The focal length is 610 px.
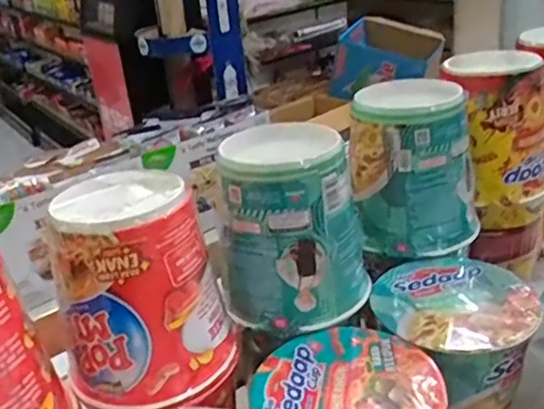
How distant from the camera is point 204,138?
0.690m

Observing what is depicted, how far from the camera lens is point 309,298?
384 millimetres

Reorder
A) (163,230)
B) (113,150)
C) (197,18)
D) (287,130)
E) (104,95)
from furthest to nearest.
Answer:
(104,95)
(197,18)
(113,150)
(287,130)
(163,230)

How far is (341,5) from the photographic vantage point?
274.2 cm

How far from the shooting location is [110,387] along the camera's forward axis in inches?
13.26

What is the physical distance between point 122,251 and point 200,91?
2.289 m

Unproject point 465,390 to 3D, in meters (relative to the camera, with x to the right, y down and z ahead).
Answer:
(0.120, 0.115, 0.372)

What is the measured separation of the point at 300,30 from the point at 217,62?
0.581m

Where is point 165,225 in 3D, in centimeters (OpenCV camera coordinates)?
(-5.6, 1.1, 32.0)

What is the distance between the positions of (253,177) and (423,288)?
5.88 inches

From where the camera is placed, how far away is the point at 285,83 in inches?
103.31

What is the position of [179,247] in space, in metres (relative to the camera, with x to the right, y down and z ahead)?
(-0.050, 0.023, 0.329)

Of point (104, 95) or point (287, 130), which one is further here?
point (104, 95)

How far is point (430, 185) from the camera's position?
0.438m

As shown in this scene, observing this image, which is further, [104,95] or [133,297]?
[104,95]

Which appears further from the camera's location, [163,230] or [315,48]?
[315,48]

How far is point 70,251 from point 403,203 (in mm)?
238

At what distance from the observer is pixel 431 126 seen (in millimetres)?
422

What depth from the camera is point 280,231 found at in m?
0.371

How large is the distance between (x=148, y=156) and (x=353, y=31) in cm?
161.6

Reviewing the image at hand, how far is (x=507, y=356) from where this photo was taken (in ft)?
1.198

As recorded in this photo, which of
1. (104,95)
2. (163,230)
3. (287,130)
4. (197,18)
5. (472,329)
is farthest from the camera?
(104,95)

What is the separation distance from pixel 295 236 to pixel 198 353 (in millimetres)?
90
